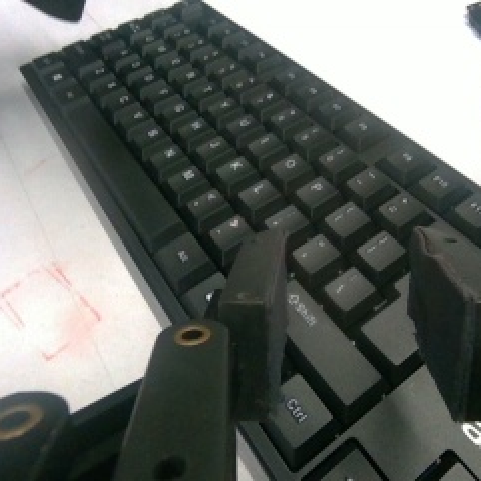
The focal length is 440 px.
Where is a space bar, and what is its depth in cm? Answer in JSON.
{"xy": [153, 217], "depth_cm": 17.5}
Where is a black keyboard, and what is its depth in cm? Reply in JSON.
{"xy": [227, 149], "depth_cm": 19.6}
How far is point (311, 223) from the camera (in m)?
0.170
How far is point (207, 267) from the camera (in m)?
0.159
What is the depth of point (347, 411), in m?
0.126
